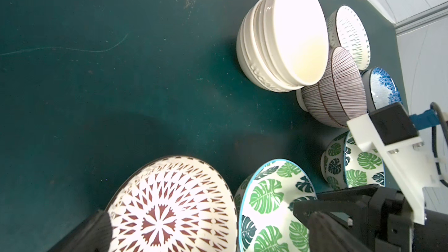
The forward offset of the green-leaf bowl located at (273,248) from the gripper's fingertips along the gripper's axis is eighty-six millimetres.
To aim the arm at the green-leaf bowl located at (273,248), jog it seventy-five millimetres right and one hundred sixty-one millimetres down.
